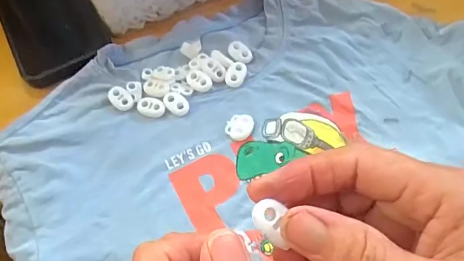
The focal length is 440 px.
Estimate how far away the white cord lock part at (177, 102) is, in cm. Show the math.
Edges: (165, 94), (187, 113)
True size ≈ 2.3 cm
Size in the image = sqrt((187 - 165)^2 + (113 - 94)^2) = 29 px
Distance from the camera = focal length * true size / size in the image = 440 * 2.3 / 29 = 34.9 cm
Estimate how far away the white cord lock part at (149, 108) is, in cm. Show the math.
Edges: (136, 107), (165, 107)
True size ≈ 2.3 cm
Size in the image = 165 - 136 = 29 px
Distance from the camera = focal length * true size / size in the image = 440 * 2.3 / 29 = 34.9 cm
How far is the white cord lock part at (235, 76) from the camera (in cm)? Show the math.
Edges: (236, 62), (236, 87)
True size ≈ 2.1 cm
Size in the image = 87 - 62 = 25 px
Distance from the camera = focal length * true size / size in the image = 440 * 2.1 / 25 = 37.0 cm
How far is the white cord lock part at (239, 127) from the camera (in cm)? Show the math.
Edges: (224, 127), (253, 127)
True size ≈ 2.2 cm
Size in the image = 253 - 224 = 29 px
Distance from the camera = focal length * true size / size in the image = 440 * 2.2 / 29 = 33.4 cm
